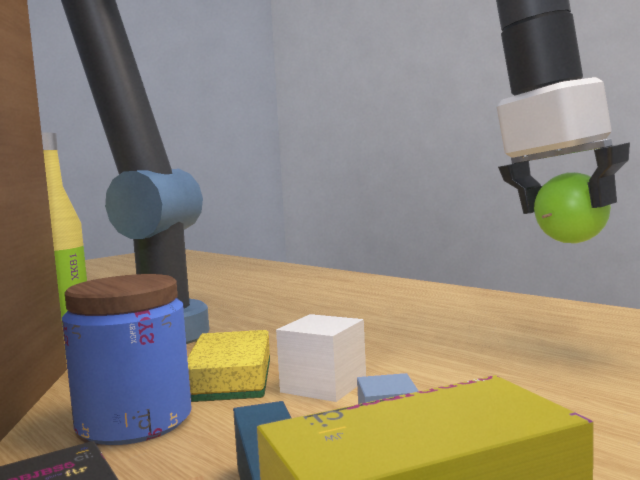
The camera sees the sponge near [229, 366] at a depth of 49.8 cm.
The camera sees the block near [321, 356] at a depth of 48.7 cm.
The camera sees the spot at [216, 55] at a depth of 366.8 cm.
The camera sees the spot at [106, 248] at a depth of 336.8 cm.
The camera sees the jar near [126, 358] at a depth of 41.7 cm.
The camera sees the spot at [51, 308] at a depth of 57.0 cm.
